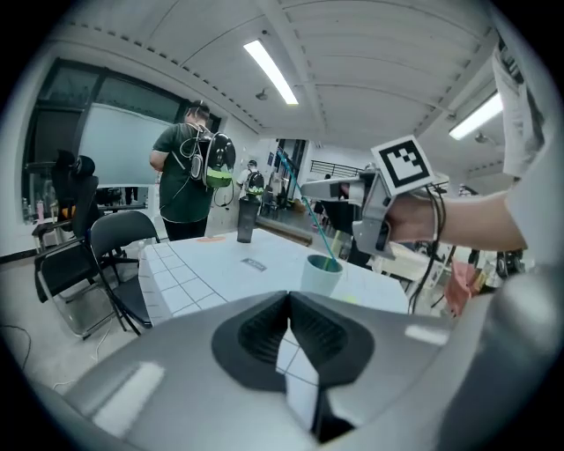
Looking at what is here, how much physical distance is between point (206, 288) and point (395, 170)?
0.42 metres

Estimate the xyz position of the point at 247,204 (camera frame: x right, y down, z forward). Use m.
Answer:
(-0.160, -0.097, 0.552)

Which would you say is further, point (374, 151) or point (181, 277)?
point (181, 277)

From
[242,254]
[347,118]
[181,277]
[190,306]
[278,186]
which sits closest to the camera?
[190,306]

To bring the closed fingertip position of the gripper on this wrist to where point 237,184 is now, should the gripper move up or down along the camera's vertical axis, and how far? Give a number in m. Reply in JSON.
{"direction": "up", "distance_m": 1.045}

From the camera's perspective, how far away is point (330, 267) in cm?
29.0

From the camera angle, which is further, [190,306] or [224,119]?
[224,119]

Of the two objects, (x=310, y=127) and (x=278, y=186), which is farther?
(x=278, y=186)

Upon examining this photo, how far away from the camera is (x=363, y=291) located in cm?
40.7

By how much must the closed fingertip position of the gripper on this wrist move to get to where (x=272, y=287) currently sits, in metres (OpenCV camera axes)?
(-0.042, 0.117, 0.246)

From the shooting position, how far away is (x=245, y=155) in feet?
9.21

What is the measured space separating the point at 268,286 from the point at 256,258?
6.36 inches

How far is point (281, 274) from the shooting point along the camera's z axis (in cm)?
42.9

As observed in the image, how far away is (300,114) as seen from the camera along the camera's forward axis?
96.32 inches

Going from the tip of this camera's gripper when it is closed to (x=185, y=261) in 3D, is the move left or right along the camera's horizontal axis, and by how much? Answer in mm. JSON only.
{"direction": "left", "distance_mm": 322}

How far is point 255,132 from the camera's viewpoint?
3326 mm

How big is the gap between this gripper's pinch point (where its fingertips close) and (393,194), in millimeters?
146

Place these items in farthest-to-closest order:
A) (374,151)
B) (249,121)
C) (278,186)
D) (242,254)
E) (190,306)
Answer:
1. (278,186)
2. (249,121)
3. (242,254)
4. (190,306)
5. (374,151)

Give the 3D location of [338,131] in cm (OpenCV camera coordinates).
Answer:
(137.6, -244.4, 281.7)

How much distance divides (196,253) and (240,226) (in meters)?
0.22

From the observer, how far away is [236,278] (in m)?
0.35

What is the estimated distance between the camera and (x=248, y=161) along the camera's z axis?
9.756ft

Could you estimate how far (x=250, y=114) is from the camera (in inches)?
108.56

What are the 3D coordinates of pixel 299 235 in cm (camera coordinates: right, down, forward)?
(35.5, 20.3, 323.1)

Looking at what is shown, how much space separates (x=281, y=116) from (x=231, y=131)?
126.9cm

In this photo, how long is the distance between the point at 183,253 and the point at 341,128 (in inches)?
149.45

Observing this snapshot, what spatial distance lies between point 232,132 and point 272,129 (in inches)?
50.21
